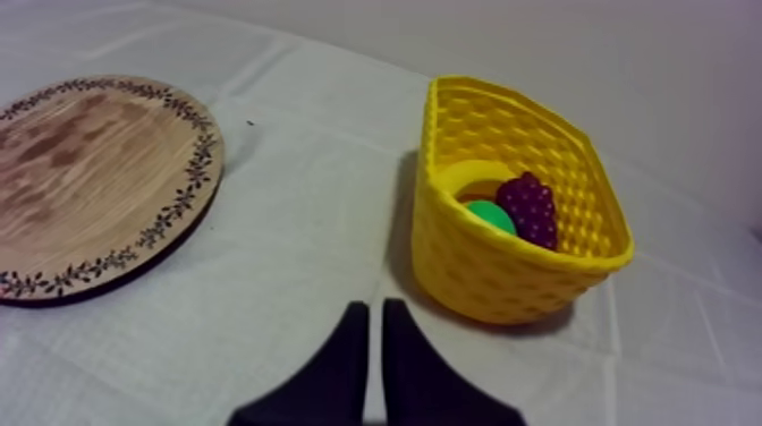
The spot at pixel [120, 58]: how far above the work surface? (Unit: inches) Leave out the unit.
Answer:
0.0
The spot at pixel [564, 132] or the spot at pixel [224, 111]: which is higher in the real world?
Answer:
spot at pixel [564, 132]
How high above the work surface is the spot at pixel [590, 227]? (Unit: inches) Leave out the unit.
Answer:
2.4
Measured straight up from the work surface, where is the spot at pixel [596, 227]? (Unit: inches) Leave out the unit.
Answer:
2.6
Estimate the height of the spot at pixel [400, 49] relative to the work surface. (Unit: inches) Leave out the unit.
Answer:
1.0
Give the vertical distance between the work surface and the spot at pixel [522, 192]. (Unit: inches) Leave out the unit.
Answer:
1.9
